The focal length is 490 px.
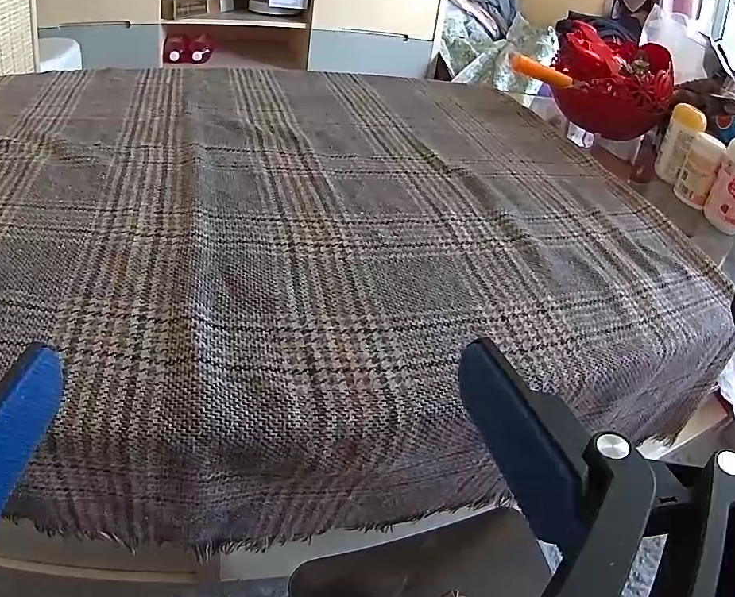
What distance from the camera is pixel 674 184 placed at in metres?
0.544

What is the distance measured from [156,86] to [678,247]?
60.1cm

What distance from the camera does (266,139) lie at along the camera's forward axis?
1.390 feet

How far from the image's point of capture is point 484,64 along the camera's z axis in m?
1.592

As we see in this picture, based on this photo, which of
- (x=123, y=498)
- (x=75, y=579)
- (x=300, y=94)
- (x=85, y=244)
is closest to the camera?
(x=123, y=498)

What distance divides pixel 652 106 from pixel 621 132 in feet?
0.208

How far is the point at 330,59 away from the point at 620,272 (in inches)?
57.37

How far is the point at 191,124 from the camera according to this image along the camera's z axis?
42.5 centimetres

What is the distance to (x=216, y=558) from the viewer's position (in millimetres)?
379

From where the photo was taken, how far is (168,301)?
0.826 ft

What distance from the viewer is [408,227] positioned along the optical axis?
35.6 cm

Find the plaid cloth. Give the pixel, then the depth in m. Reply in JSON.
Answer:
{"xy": [214, 236], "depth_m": 0.303}

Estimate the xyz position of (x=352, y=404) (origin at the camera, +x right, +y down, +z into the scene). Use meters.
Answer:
(-0.006, 0.050, 0.230)

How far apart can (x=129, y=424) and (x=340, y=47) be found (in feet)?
5.276

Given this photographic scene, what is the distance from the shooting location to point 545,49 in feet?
5.056

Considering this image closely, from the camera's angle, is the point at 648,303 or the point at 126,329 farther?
the point at 648,303

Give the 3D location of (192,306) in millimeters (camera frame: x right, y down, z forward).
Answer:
(-93, 6, 252)

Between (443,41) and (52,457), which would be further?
(443,41)
